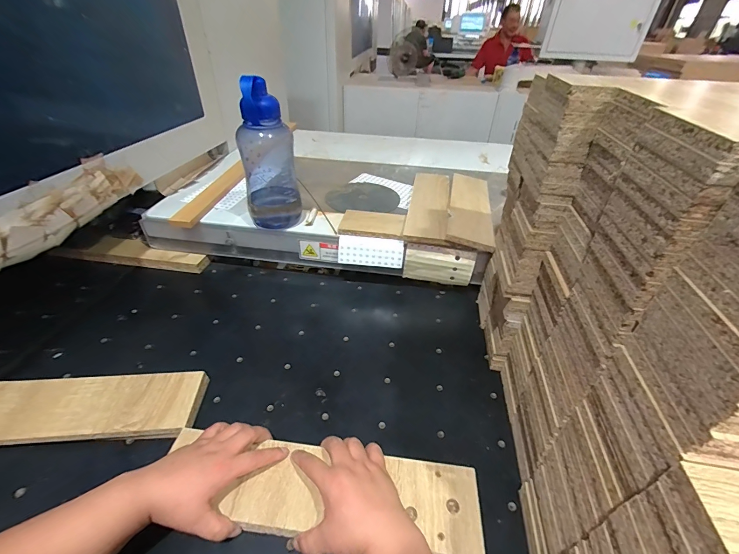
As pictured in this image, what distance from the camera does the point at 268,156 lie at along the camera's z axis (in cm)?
68.4

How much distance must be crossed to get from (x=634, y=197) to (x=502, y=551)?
1.267 feet

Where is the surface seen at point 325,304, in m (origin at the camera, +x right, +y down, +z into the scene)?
(-0.089, 0.056, 0.692)

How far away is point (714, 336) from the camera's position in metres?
0.197

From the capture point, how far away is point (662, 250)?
0.760ft

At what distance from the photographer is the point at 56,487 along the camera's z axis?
412 mm

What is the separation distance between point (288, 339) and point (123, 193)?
1.576 ft

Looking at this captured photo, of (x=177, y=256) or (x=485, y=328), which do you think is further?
(x=177, y=256)

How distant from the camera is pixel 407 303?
27.24 inches

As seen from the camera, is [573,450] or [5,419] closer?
[573,450]

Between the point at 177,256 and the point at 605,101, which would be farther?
the point at 177,256

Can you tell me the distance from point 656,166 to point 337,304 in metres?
0.541

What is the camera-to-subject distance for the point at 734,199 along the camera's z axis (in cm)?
20.0

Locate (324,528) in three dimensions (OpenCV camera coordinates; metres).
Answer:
(-0.045, 0.253, 0.339)

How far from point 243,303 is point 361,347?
10.60 inches

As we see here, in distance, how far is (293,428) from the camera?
470mm

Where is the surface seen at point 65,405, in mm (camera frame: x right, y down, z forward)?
(-420, 177, 466)

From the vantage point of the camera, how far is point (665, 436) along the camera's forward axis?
21.8cm

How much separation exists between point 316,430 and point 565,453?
0.991ft

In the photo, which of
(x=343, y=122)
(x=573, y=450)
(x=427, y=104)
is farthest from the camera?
(x=343, y=122)

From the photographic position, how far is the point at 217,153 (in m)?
1.064

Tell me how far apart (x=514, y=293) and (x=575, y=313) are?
14.1 centimetres

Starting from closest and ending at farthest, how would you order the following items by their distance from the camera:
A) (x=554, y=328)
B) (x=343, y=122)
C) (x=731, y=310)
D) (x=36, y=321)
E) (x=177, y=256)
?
(x=731, y=310)
(x=554, y=328)
(x=36, y=321)
(x=177, y=256)
(x=343, y=122)
